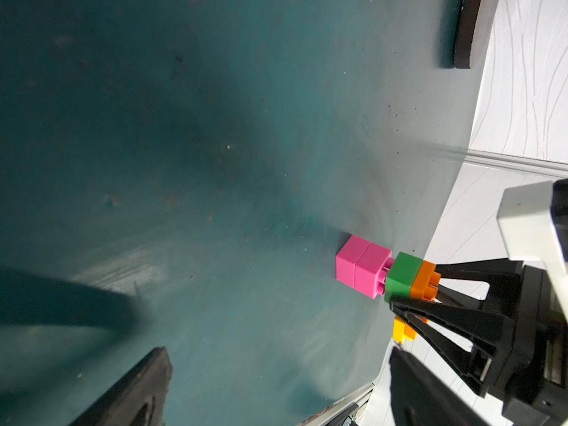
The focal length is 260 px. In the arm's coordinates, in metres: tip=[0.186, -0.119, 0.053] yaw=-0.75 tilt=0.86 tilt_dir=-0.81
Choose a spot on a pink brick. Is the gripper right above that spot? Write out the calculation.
Pink brick: at (354, 248)
Spot straight below the gripper: (210, 300)
Error right in the picture ≈ 0.134 m
Error up in the picture ≈ -0.039 m, after correcting for the viewing angle (in raw pixels, the point is above the landing spot)
Picture right, in the arm's axes = (cos(yaw), sin(yaw)) = (cos(-0.75), sin(-0.75)) = (0.732, -0.682)
Picture up, in the arm's axes = (-sin(yaw), cos(yaw)) = (0.682, 0.732)
Move = error right × picture right + error up × picture up = 0.134 × (0.732, -0.682) + (-0.039) × (0.682, 0.732) = (0.071, -0.120) m
Target = tip + move = (0.186, -0.119) + (0.071, -0.120) = (0.257, -0.239) m
Distance to move = √(0.071² + (-0.120)²) = 0.139 m
Lined up (within 0.02 m)? 0.139 ≥ 0.02, so no
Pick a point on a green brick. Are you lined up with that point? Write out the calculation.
Green brick: at (407, 264)
Spot straight below the gripper: (210, 300)
Error right in the picture ≈ 0.147 m
Error up in the picture ≈ -0.041 m, after correcting for the viewing angle (in raw pixels, the point is above the landing spot)
Picture right, in the arm's axes = (cos(yaw), sin(yaw)) = (cos(-0.75), sin(-0.75)) = (0.732, -0.682)
Picture up, in the arm's axes = (-sin(yaw), cos(yaw)) = (0.682, 0.732)
Move = error right × picture right + error up × picture up = 0.147 × (0.732, -0.682) + (-0.041) × (0.682, 0.732) = (0.080, -0.130) m
Target = tip + move = (0.186, -0.119) + (0.080, -0.130) = (0.266, -0.249) m
Distance to move = √(0.080² + (-0.130)²) = 0.153 m
Lined up (within 0.02 m)? 0.153 ≥ 0.02, so no
